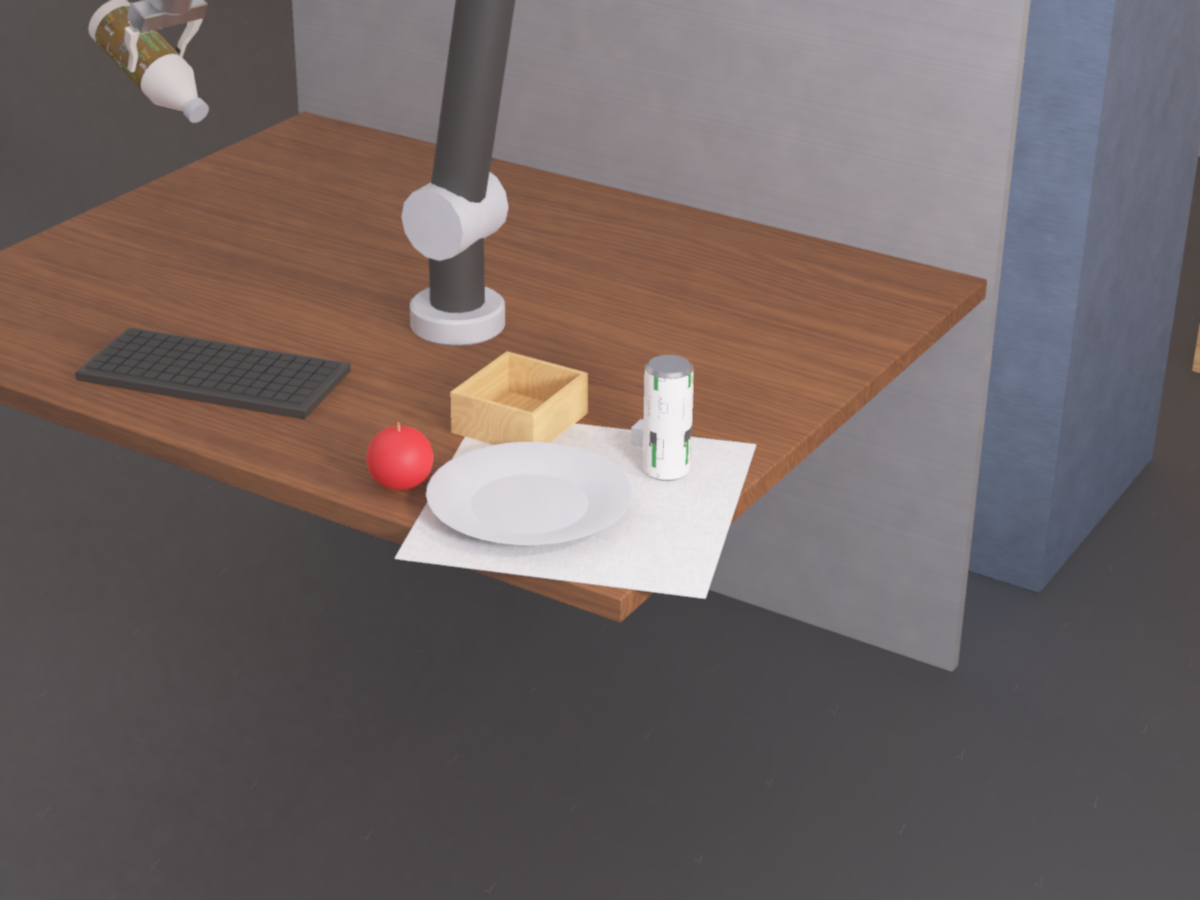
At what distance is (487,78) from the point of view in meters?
2.544

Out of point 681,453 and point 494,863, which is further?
point 494,863

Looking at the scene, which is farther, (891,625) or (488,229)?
(891,625)

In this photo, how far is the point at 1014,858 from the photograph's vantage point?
9.278ft

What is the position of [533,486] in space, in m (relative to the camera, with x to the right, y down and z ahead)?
(-0.073, 0.040, 2.393)

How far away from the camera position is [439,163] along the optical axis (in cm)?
261.7

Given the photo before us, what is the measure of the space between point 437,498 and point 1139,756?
47.46 inches

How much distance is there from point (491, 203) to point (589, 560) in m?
0.589

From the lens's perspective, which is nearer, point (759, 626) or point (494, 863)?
point (494, 863)

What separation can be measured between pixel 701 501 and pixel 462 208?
508 millimetres

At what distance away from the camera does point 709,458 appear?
2461mm

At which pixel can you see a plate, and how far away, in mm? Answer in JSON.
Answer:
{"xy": [529, 493], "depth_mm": 2380}

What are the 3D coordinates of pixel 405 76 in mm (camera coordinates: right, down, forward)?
(-294, -564, 3291)

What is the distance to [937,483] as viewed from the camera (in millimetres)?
3075

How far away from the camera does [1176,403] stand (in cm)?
395.1

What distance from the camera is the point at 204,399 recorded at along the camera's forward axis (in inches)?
100.90

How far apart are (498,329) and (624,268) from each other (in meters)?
0.265

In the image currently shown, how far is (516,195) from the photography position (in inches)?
123.47

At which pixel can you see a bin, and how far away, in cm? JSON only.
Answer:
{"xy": [519, 401], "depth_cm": 257.1}
